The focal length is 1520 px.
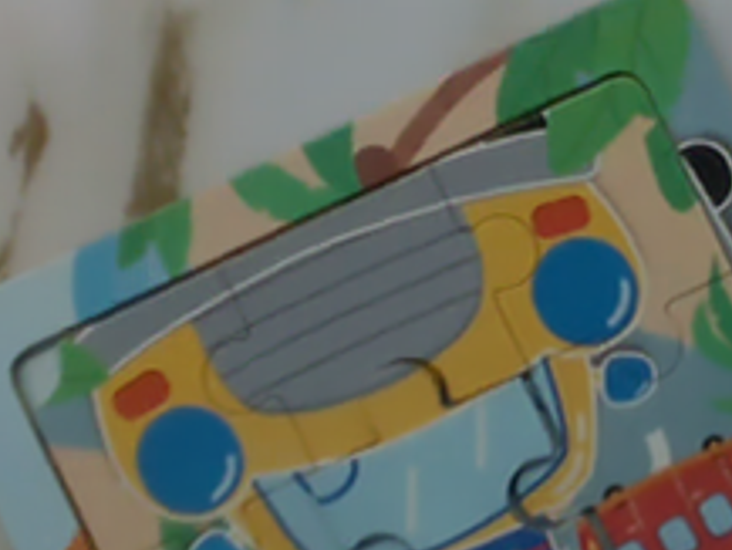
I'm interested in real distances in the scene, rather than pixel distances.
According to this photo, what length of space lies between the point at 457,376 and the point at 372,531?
1.20 inches

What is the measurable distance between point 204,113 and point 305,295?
3.7 centimetres

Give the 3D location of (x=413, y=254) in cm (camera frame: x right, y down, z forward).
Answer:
(0.8, -0.4, 26.3)

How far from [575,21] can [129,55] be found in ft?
0.256

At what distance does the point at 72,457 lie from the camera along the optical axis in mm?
270

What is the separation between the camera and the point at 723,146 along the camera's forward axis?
10.22 inches

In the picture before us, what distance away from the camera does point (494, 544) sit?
262 millimetres

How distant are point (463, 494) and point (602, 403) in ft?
0.094

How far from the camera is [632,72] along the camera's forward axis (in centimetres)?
26.0

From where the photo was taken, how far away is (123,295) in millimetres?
268

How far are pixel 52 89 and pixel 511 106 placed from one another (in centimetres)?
8.0

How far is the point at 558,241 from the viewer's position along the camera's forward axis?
0.261 m

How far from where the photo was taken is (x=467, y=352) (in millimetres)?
263

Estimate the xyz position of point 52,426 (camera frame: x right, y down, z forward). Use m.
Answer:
(-0.054, 0.026, 0.270)

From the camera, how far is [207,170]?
270 millimetres

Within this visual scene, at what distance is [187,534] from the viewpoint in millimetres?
268

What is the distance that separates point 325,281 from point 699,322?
65 millimetres

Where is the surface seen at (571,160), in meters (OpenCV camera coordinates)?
(0.036, -0.020, 0.261)
